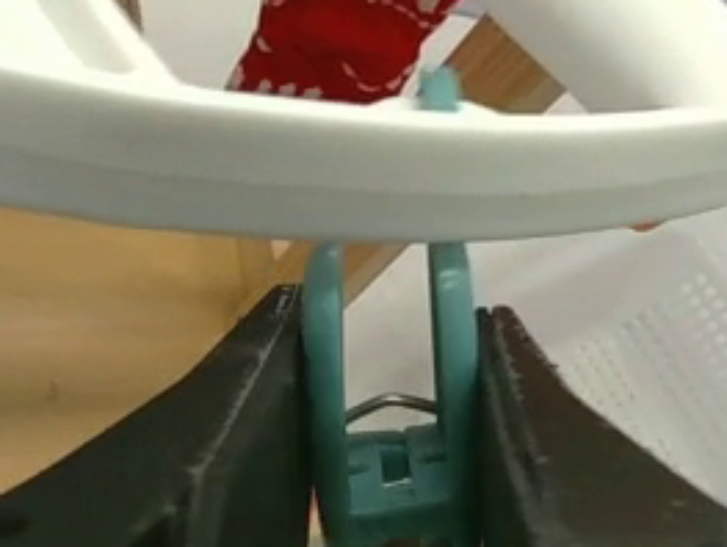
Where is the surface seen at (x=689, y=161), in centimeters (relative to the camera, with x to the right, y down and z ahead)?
(3.6, -1.2, 11.6)

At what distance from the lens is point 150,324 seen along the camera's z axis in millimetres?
637

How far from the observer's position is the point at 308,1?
0.41 metres

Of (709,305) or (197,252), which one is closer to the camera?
(197,252)

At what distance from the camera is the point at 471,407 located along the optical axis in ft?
0.42

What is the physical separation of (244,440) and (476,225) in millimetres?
30

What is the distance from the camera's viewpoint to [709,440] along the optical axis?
30.58 inches

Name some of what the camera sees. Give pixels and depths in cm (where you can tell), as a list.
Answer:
- teal clip [388,495]: 13.0 cm
- hanger [244,117]

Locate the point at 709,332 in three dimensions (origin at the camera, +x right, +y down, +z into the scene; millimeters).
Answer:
(244, 42, 759)

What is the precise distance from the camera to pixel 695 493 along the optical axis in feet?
0.27

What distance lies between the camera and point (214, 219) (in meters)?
0.10

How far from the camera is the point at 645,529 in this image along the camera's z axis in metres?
0.07

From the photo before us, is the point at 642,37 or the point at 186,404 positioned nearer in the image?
the point at 186,404

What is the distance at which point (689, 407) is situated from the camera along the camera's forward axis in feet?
2.56

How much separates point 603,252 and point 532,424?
62.1cm

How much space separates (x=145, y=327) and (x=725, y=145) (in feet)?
1.78

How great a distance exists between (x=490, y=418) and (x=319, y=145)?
1.25 inches

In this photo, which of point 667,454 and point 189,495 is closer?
point 189,495
